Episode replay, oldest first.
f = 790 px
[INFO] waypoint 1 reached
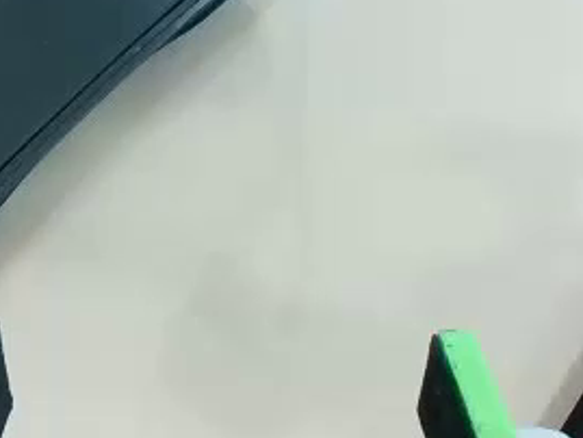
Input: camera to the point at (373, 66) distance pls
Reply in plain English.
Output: The estimated depth of the point at (373, 66) from the camera is 0.285 m.
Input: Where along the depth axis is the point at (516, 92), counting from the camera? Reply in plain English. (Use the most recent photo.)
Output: In camera coordinates, the point at (516, 92) has a depth of 0.300 m.
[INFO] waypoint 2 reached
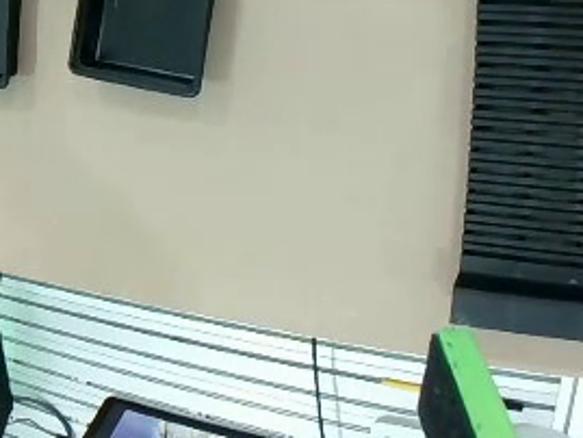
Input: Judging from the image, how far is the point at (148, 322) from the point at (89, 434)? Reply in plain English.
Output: Taking depth into account, the point at (148, 322) and the point at (89, 434) are 0.159 m apart.
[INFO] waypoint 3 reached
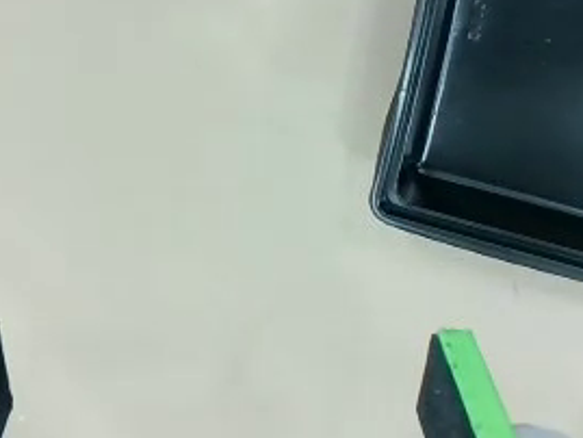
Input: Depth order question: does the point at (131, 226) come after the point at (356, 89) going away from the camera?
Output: Yes
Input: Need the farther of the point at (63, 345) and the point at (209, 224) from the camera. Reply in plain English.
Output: Of the point at (63, 345) and the point at (209, 224), the camera is farther from the point at (63, 345).
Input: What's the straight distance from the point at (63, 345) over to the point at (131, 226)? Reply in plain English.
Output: The straight-line distance between the point at (63, 345) and the point at (131, 226) is 0.096 m.
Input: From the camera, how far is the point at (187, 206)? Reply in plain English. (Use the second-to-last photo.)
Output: Seen from the camera, the point at (187, 206) lies at a depth of 0.701 m.
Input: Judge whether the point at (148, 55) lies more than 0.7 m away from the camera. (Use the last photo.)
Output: No
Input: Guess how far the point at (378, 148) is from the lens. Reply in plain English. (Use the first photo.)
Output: Measured from the camera, the point at (378, 148) is 0.284 m away.
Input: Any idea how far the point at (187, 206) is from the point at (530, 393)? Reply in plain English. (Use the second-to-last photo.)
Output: The direct distance between the point at (187, 206) and the point at (530, 393) works out to 0.388 m.
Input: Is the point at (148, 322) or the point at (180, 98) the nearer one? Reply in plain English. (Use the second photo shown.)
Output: In the comparison between the point at (148, 322) and the point at (180, 98), the closer to the camera is the point at (180, 98).
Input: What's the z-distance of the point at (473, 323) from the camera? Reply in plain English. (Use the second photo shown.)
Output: Judging by eye, the point at (473, 323) is 0.576 m from the camera.
